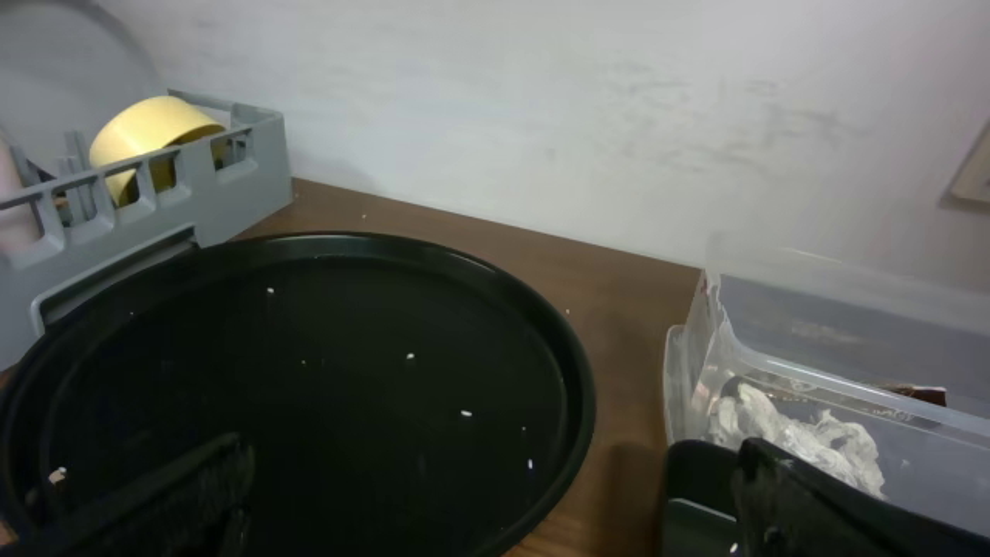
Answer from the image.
How far to go forward till I'm level with the black tray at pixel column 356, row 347?
=> 25.4 cm
How far laterally do the gripper fingers have to travel to be aligned with the black tray?
=> 10.4 cm left
